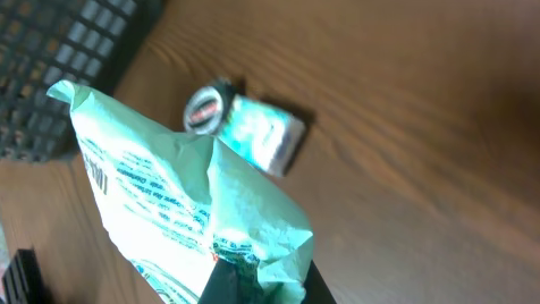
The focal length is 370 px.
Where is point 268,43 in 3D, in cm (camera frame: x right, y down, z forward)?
(-0.2, -11.8, 39.8)

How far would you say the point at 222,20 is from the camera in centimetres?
45.9

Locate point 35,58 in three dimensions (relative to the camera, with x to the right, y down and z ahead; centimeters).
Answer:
(-31.4, -12.5, 47.5)

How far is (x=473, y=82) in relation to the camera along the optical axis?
0.261 metres

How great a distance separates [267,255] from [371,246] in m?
0.205

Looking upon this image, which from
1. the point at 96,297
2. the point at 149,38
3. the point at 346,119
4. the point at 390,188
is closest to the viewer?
the point at 390,188

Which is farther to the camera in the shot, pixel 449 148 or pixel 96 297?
pixel 96 297

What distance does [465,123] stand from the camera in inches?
10.10

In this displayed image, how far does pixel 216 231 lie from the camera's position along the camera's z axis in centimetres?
8.7

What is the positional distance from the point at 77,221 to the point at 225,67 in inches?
12.64

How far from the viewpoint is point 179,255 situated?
0.102m

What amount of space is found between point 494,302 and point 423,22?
0.679 feet

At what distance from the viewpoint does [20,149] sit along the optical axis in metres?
0.531

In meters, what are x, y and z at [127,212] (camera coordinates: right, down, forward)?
(-0.041, 0.017, 0.104)

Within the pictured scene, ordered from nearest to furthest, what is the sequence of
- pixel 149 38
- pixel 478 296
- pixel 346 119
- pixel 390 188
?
pixel 478 296, pixel 390 188, pixel 346 119, pixel 149 38

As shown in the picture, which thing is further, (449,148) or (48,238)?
(48,238)

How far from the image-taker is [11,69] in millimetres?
464

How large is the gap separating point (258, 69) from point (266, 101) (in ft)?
0.143

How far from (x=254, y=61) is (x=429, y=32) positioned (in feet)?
0.590

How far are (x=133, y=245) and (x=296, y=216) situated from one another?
2.08 inches

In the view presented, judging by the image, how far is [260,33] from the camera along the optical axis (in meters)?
0.410

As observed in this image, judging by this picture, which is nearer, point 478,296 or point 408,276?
point 478,296

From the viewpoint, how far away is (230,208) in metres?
0.088
